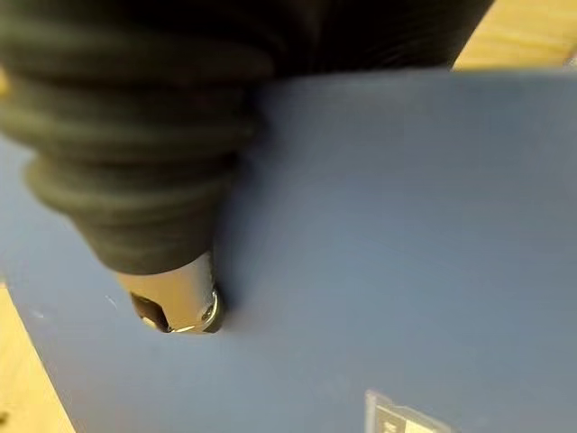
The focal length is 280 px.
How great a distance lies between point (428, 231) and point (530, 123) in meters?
0.030

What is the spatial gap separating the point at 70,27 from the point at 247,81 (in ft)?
0.122

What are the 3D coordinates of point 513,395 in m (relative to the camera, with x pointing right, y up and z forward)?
(0.067, -0.047, 0.078)

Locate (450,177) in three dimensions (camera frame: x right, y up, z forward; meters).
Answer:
(0.041, 0.012, 0.067)

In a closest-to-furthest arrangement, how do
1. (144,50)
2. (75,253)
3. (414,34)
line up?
(144,50) < (414,34) < (75,253)

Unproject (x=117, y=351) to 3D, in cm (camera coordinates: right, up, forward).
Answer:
(-8.9, -6.8, 15.8)

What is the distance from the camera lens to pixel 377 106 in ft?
0.220

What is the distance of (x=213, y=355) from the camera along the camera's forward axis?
4.92 inches

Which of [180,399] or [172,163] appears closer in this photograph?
[172,163]

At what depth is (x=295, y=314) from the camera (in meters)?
0.097

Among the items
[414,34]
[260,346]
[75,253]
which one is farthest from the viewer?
[75,253]

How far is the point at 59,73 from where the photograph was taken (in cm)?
5.5

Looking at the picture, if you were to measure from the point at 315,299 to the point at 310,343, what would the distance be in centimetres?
1.9

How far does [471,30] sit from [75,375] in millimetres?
285

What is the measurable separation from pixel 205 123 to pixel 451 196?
62 mm

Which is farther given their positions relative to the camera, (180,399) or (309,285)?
(180,399)

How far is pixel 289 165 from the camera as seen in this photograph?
0.267ft

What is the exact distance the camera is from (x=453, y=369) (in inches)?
3.23

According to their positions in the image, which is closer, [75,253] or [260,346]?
[260,346]

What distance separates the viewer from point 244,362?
0.118m

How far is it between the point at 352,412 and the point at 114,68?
12.5 cm

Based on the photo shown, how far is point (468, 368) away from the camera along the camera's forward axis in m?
0.080

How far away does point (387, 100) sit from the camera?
0.216ft
